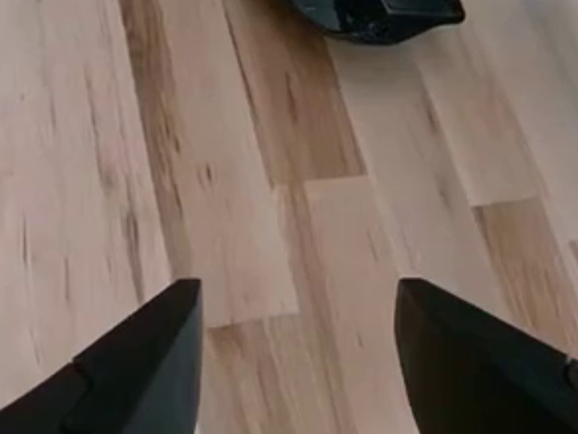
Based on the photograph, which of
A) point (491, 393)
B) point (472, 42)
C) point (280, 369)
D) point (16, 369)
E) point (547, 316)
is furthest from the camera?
point (472, 42)

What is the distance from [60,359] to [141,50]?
122 mm

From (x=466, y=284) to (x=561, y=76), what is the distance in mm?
135

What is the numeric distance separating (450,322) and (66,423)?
0.051 metres

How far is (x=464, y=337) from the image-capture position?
0.083m

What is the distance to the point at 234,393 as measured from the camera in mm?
212

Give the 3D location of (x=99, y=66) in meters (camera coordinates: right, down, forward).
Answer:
(-0.072, -0.057, 0.239)

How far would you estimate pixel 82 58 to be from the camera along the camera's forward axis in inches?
9.36

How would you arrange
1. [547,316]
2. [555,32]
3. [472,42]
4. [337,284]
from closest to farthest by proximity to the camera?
[337,284]
[547,316]
[472,42]
[555,32]

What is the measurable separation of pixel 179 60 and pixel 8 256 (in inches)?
3.99

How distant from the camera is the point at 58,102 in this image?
228mm

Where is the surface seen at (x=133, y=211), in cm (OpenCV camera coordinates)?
(-5.5, -0.2, 22.3)

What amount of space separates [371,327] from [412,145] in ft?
0.275

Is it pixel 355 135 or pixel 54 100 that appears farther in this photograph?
pixel 355 135

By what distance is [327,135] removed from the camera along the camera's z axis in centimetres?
26.4

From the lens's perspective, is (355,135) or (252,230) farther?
(355,135)

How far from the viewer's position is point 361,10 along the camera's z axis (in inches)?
10.75

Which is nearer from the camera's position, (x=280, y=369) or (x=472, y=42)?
(x=280, y=369)

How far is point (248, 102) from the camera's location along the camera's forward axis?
25.7cm

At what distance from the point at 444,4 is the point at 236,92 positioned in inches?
4.05

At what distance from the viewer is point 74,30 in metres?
0.241

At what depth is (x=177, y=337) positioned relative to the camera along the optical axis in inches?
3.26

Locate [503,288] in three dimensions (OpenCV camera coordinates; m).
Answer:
(0.086, 0.028, 0.266)
